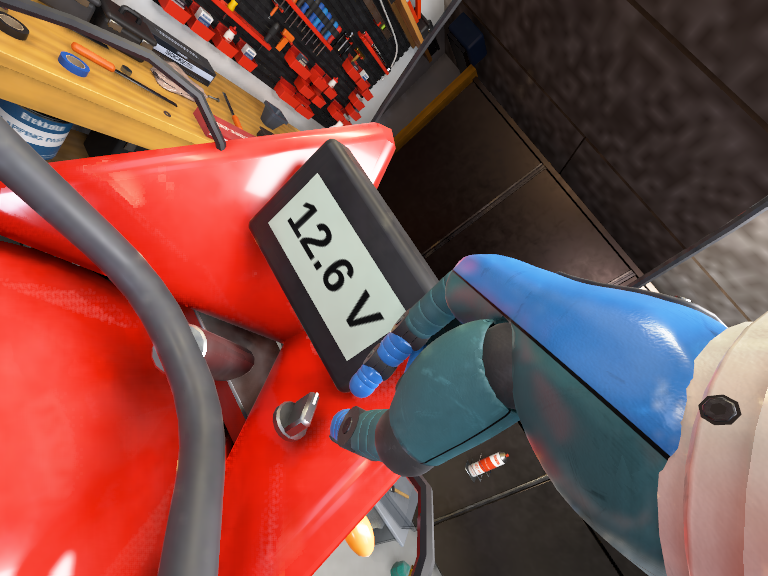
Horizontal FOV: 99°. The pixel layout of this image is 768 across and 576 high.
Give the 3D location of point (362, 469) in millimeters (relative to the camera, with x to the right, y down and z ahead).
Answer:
(-13, 111, 202)

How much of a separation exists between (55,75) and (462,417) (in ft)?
4.087

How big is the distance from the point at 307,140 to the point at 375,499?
27.9 centimetres

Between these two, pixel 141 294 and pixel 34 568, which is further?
pixel 141 294

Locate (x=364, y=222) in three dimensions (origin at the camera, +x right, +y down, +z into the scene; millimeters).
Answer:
(-14, -47, 236)

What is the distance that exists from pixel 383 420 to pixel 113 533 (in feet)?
0.606

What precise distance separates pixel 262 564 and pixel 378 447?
13.5 centimetres

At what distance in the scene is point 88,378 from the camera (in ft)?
0.680

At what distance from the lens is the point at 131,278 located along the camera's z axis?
0.215 meters

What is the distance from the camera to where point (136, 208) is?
0.252m

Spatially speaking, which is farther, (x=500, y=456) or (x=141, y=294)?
(x=500, y=456)

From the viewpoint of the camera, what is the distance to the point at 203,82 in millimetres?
1445

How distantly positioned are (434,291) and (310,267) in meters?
0.135

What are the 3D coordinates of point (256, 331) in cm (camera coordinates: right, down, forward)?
(-13.4, 4.6, 34.8)

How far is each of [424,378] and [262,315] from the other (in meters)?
0.281

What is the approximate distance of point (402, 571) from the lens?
1838 mm

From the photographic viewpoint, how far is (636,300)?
64 mm

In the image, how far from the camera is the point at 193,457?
0.177 metres

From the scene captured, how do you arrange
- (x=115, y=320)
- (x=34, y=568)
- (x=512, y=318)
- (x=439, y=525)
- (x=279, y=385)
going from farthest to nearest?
1. (x=439, y=525)
2. (x=279, y=385)
3. (x=115, y=320)
4. (x=34, y=568)
5. (x=512, y=318)

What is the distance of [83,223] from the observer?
201mm

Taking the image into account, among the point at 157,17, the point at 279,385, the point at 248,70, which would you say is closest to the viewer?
the point at 279,385

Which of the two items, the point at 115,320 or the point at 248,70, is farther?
the point at 248,70

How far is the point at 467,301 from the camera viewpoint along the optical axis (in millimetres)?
109
